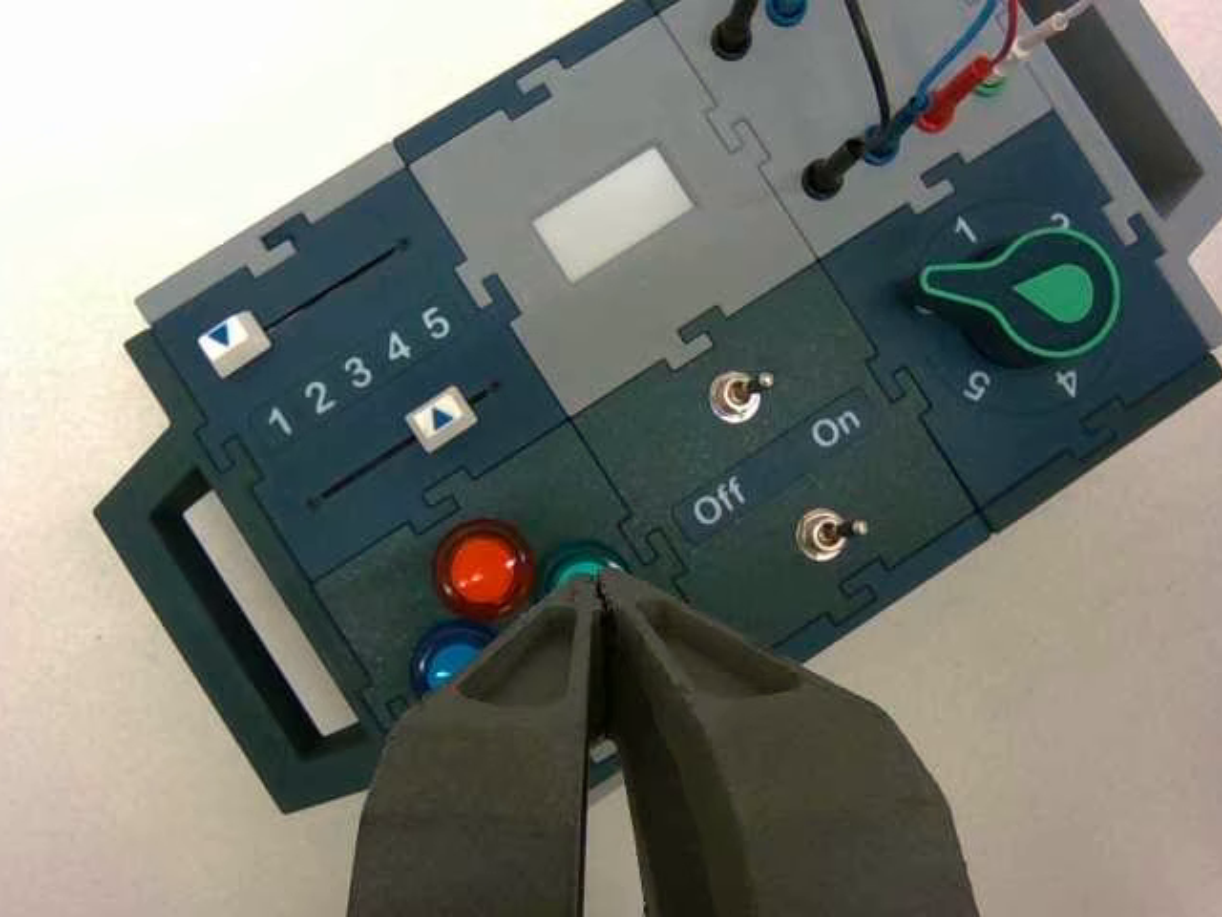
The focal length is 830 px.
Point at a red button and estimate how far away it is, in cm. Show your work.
Position in the image: (485, 558)
Edge pixels: (434, 570), (533, 570)
Size in pixels = 533 − 434 = 99 px
Physical size ≈ 3.1 cm
Depth = focal length × physical size / size in pixels = 830 × 3.1 / 99 = 26.0 cm
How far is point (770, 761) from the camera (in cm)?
7.4
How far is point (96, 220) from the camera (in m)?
0.351
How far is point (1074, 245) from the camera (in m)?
0.259
